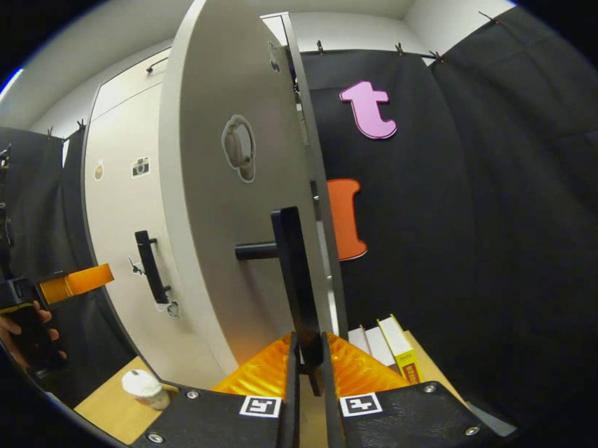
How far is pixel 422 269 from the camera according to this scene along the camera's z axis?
0.729 meters

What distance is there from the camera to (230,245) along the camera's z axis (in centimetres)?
14.3

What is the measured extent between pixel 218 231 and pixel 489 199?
0.901 m

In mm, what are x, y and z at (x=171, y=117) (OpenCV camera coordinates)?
(-74, -70, 107)

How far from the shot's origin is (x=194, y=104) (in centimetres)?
11.8

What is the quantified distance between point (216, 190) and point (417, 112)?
90.6 centimetres

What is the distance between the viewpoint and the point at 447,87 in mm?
679

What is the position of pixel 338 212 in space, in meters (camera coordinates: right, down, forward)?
(0.132, -0.043, 0.771)

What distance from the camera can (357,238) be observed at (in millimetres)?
769

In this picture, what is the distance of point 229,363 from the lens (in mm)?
116

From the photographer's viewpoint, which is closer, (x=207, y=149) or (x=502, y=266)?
(x=207, y=149)

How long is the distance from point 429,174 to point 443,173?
0.059 metres

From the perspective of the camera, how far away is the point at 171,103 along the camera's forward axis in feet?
0.347

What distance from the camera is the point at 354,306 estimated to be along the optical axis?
0.781m

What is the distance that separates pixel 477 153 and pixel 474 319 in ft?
2.429

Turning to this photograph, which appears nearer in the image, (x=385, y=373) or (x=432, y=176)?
(x=385, y=373)

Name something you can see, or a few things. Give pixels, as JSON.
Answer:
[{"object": "floor", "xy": [110, 406]}, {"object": "white cup", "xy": [142, 387]}]

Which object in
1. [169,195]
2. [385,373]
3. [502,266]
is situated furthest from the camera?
[502,266]
